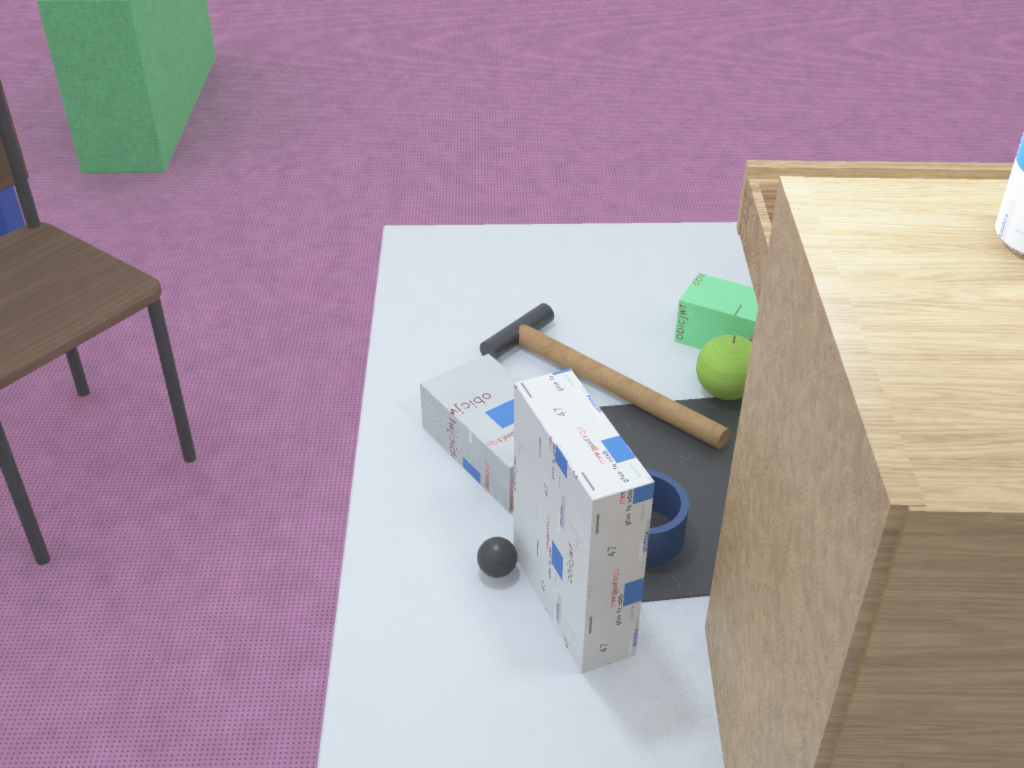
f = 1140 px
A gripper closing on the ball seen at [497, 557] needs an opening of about 1.5 inches.
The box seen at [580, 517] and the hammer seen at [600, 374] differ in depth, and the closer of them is the box.
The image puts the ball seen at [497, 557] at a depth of 43.1 inches.
